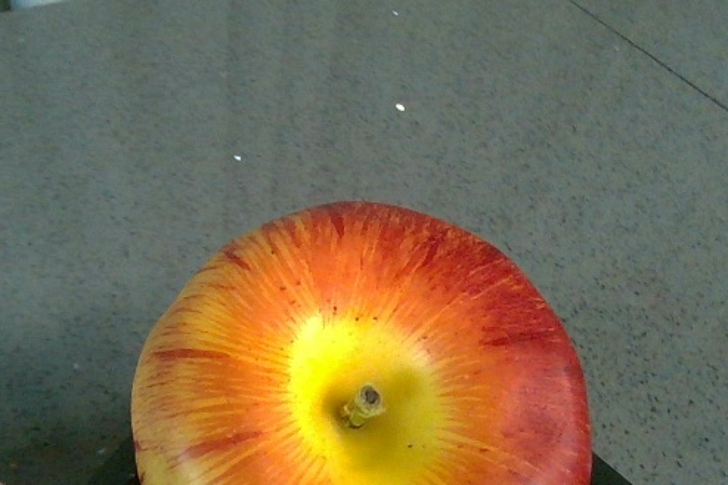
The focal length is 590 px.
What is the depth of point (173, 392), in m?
0.08
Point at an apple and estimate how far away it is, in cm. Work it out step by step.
Position in the image: (362, 423)
Edge pixels: (133, 427), (588, 427)
Size in pixels = 588 - 133 = 455 px
True size ≈ 5.9 cm
Distance = focal length * true size / size in pixels = 590 * 5.9 / 455 = 7.7 cm
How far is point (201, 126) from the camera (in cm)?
37.6
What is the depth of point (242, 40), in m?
0.44
